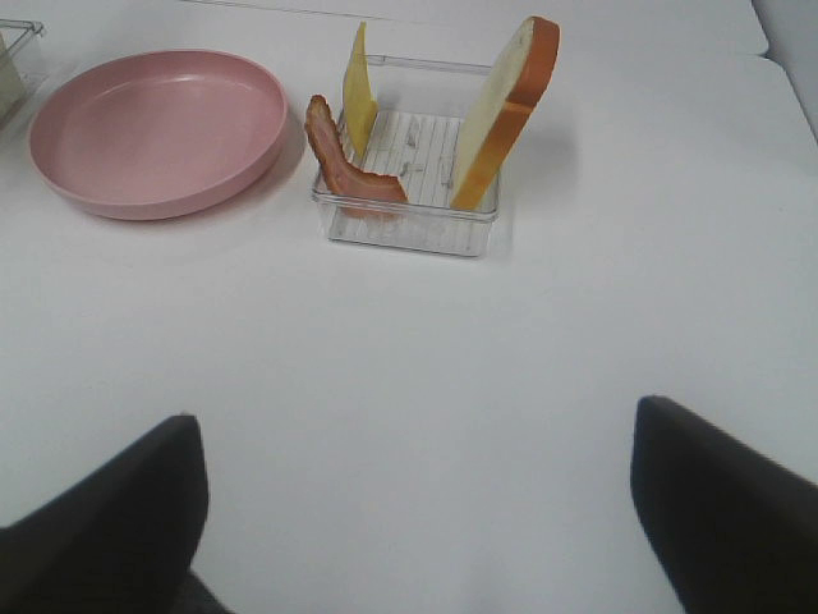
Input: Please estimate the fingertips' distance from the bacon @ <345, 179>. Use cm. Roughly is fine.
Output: The distance from the fingertips to the bacon @ <345, 179> is 36 centimetres.
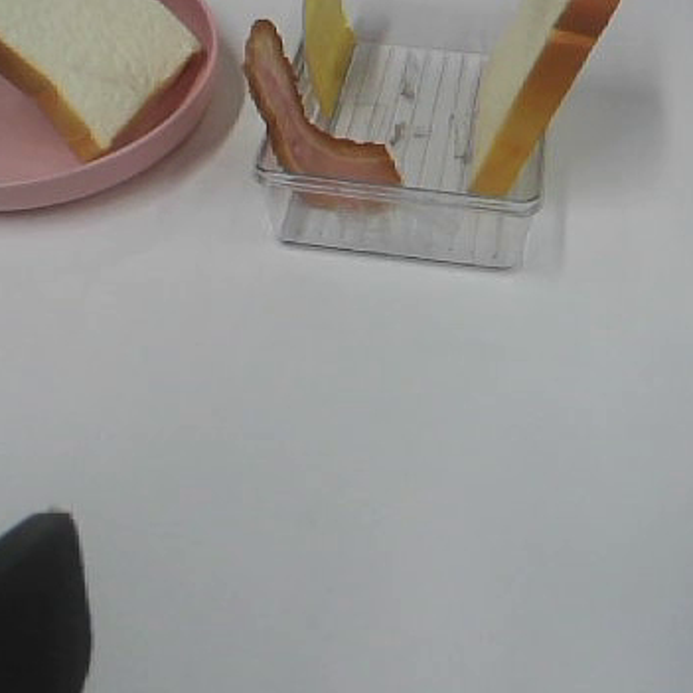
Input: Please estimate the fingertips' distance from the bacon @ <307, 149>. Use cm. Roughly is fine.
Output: The distance from the fingertips to the bacon @ <307, 149> is 36 centimetres.
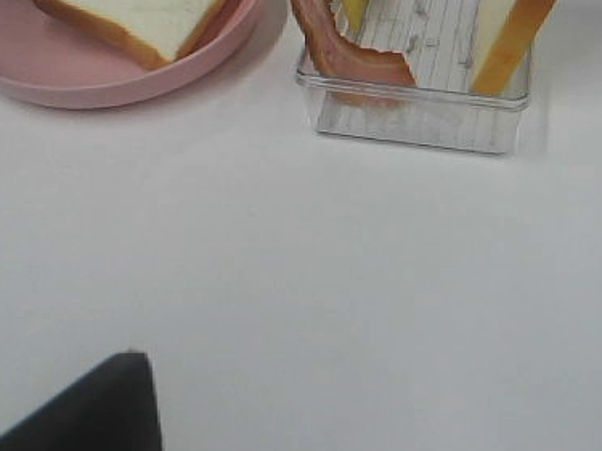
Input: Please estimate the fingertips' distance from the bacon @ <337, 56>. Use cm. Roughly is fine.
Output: The distance from the fingertips to the bacon @ <337, 56> is 36 centimetres.
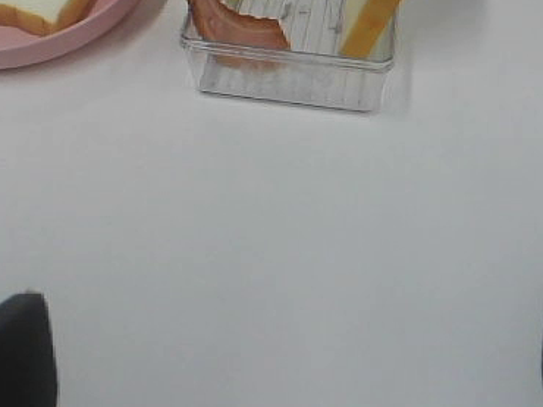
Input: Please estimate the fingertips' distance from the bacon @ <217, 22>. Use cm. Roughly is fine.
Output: The distance from the fingertips to the bacon @ <217, 22> is 36 centimetres.
